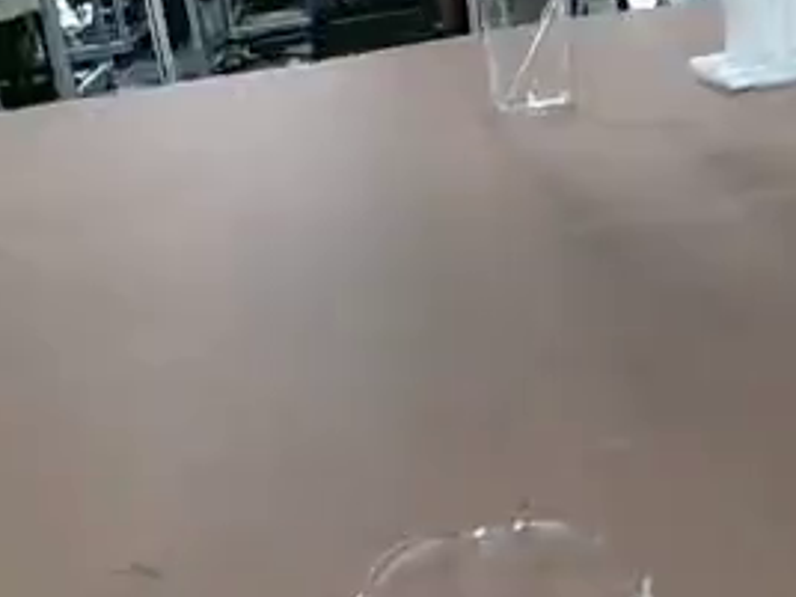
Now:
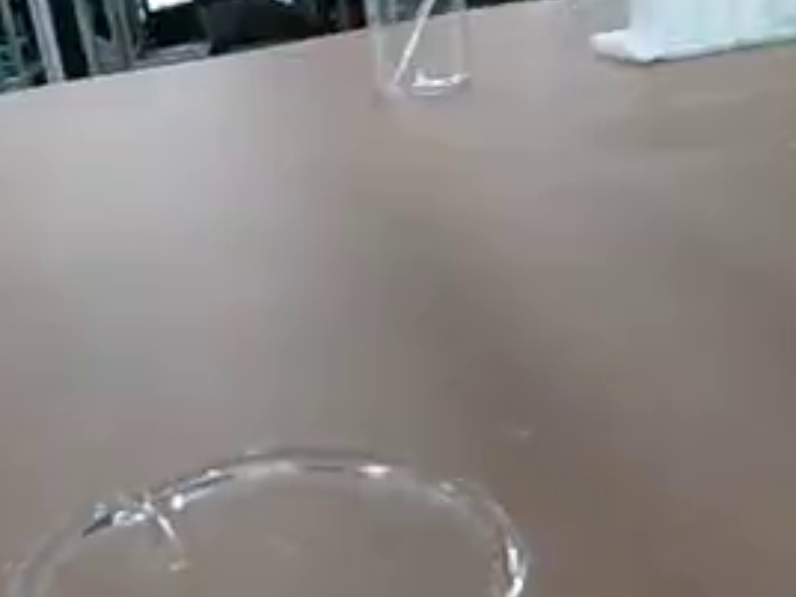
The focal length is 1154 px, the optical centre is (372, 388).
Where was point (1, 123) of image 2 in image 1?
[145, 122]
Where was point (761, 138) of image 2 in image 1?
out of view
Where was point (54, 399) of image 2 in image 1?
[243, 398]
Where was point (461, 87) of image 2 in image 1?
[567, 107]
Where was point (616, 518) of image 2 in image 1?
[689, 517]
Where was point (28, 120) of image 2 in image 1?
[169, 120]
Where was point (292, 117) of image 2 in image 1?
[413, 130]
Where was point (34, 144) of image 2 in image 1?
[178, 145]
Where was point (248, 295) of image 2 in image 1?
[390, 312]
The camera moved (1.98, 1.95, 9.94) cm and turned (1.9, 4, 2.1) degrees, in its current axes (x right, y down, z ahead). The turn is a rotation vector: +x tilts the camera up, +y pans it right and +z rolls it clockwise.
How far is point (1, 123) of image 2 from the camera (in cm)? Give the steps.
Same point in image 1: (145, 122)
Lens distortion: small
Corrected for the turn = (145, 122) rotated by (-1.9, -4, -2.1) degrees = (53, 168)
Shift in x = 53 - 1 = 52 px
Pixels from centre = 53 - 372 = -319 px
Depth = (focal length · move right - pixels from centre · move ahead) / shift = (1154 · 1.98 - (-319) · 9.94) / 52 = (2284.92 - (-3170.86)) / 52 = 5455.78 / 52 = 104.9 cm
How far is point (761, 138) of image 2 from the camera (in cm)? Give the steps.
Same point in image 1: out of view, so can't triangulate
Depth ≈ 59.8 cm
